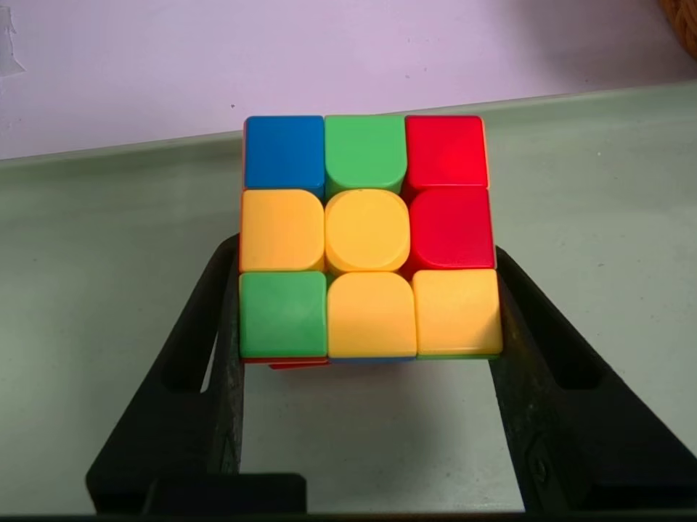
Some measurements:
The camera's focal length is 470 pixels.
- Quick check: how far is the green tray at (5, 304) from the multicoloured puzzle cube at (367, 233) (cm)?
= 13.0
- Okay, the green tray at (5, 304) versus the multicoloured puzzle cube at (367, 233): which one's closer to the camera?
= multicoloured puzzle cube
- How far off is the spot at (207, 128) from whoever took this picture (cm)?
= 17.0
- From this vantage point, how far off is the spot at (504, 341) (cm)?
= 10.4
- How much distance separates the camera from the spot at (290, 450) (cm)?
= 14.3
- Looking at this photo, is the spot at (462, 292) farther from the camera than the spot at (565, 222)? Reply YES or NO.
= NO
